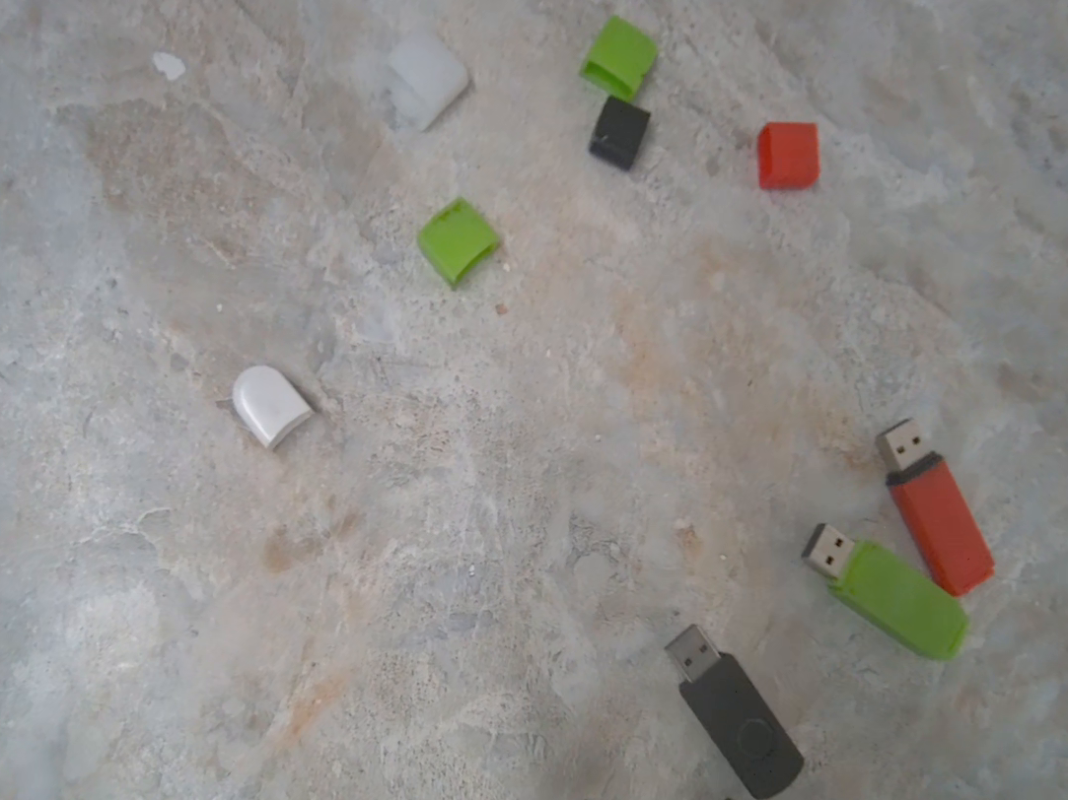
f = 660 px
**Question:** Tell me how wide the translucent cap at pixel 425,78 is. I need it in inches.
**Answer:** Around 1.0in, I'd say.

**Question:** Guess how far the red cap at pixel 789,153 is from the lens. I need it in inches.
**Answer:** 8.4in, roughly.

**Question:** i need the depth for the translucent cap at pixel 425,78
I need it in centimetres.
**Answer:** It's roughly 20.8cm from the lens.

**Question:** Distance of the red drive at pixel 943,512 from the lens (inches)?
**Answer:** Estimated at 8.4in.

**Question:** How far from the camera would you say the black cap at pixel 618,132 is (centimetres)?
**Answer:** Depth: 20.9cm.

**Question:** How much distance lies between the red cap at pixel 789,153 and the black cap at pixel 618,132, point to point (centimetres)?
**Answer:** I'd say 5.7cm.

